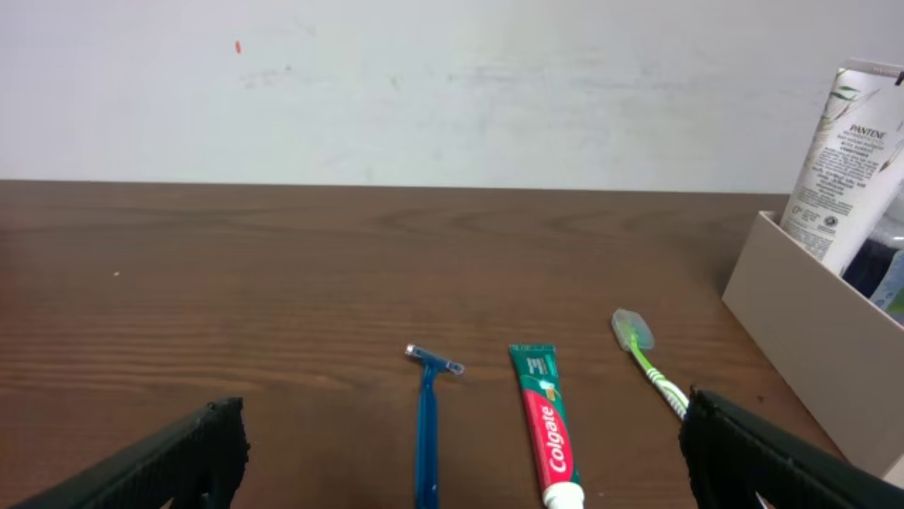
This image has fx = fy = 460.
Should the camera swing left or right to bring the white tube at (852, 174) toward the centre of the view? right
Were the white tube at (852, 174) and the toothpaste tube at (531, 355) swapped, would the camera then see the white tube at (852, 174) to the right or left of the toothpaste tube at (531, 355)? left
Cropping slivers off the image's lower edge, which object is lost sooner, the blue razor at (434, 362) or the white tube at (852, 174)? the blue razor
